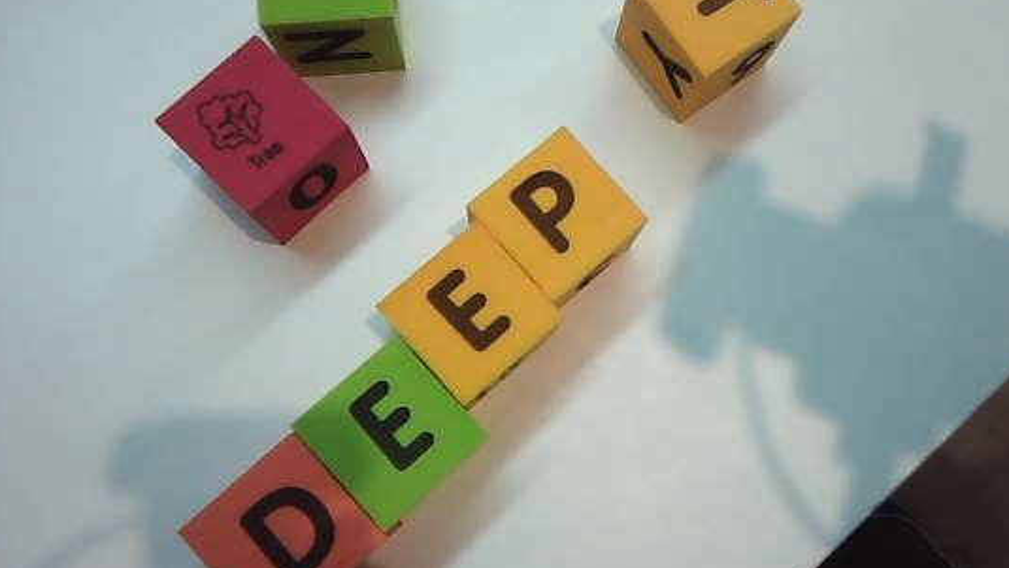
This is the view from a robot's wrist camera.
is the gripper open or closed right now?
Can't tell, no fingers in view.
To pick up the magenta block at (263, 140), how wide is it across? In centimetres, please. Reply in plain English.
The magenta block at (263, 140): about 6.8cm.
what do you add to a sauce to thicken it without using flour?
A cornstarch slurry.
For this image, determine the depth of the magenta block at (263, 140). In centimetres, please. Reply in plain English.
Depth: 32.2cm.
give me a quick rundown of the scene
Colored letter blocks are sitting on a white surface, with four of them in a diagonal row spelling DEEP. A magenta block with a tree drawing, a green block and another yellow block sit apart from the row. Bluish shadows fall across the surface on the right and at the lower left.
